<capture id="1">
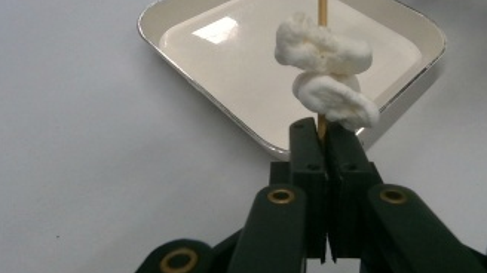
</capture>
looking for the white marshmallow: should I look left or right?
right
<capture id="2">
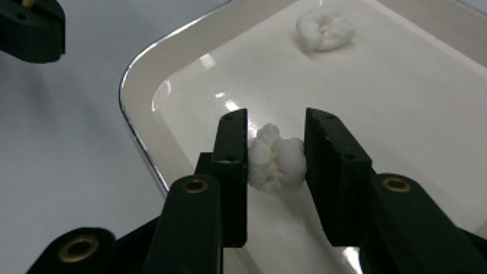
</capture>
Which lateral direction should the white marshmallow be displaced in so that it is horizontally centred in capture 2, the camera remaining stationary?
left
